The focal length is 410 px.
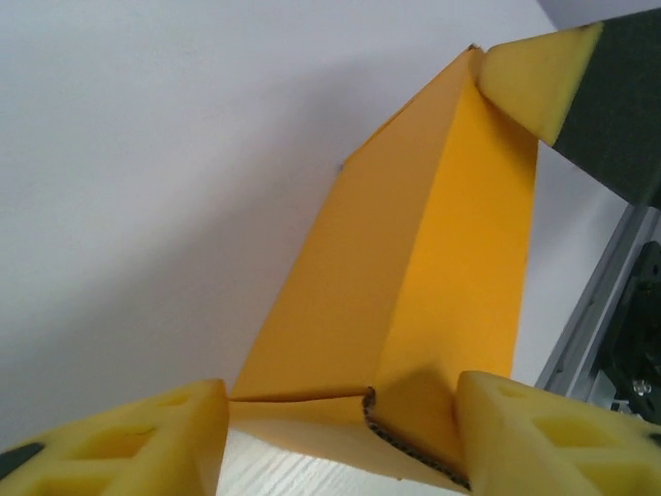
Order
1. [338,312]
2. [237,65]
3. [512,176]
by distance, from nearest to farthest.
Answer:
[338,312]
[512,176]
[237,65]

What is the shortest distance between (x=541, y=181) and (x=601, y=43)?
28.8 centimetres

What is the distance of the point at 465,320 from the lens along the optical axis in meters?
0.110

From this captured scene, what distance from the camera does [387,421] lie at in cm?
8.6

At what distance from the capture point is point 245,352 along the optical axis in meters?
0.177

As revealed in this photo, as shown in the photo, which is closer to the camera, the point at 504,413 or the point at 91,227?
the point at 504,413

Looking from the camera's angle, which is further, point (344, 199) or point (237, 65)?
point (237, 65)

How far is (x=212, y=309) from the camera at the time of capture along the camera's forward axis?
0.175 metres

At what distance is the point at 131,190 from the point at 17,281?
5.4cm

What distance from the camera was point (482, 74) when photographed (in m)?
0.144

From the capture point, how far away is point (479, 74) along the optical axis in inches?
5.80

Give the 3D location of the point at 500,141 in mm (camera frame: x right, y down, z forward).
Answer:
(63, -39, 146)

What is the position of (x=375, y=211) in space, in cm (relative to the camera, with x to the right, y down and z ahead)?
(1.8, -1.3, 14.8)

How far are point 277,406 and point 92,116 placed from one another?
14.6cm

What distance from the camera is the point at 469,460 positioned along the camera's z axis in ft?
0.281

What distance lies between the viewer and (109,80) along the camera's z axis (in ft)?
0.601

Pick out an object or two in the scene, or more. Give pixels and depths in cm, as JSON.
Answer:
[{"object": "box", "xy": [413, 269], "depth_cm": 10.5}]

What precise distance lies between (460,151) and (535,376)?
0.705ft
